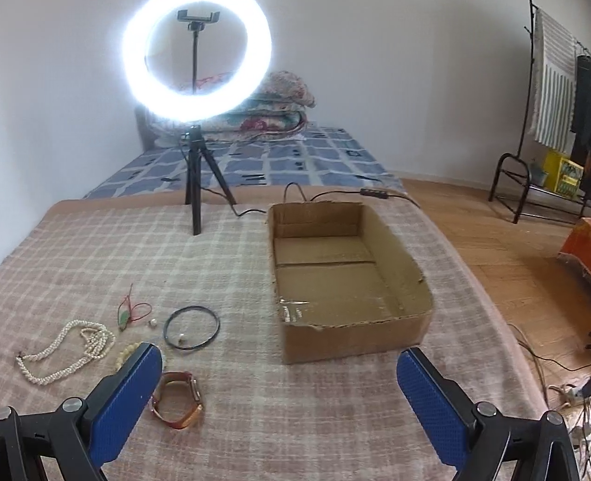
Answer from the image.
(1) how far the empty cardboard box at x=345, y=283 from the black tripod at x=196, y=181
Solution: 0.327 metres.
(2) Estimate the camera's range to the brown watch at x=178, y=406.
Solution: 0.229 metres.
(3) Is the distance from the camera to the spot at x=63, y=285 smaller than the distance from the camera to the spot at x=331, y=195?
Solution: Yes.
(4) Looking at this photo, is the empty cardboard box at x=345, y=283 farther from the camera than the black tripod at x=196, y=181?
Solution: No.
